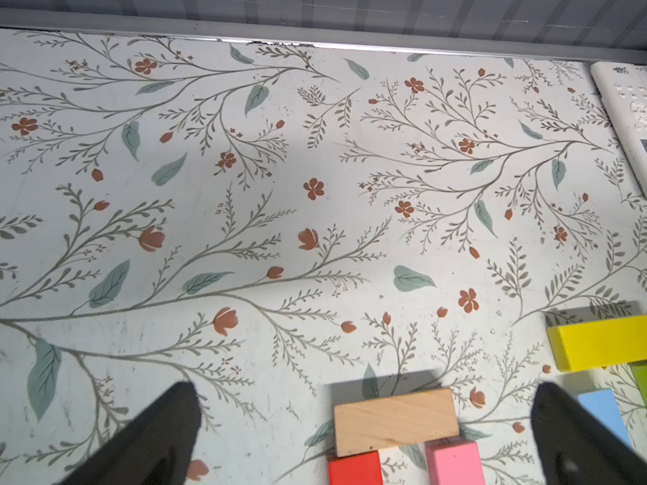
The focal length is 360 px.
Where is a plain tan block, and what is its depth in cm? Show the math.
Location: (404, 419)
Opposite edges: (335, 432), (455, 410)
Apparent span = √((455 - 335)² + (432 - 410)²) = 122 px
Real span ≈ 7.5 cm
Depth = focal length · real span / apparent span = 360 · 7.5 / 122 = 22.1 cm
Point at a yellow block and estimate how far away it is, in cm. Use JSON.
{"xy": [610, 342], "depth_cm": 26.2}
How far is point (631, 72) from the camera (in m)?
0.40
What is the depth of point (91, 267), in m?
0.23
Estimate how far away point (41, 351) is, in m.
0.21
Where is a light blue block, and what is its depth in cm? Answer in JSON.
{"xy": [606, 408], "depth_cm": 24.0}
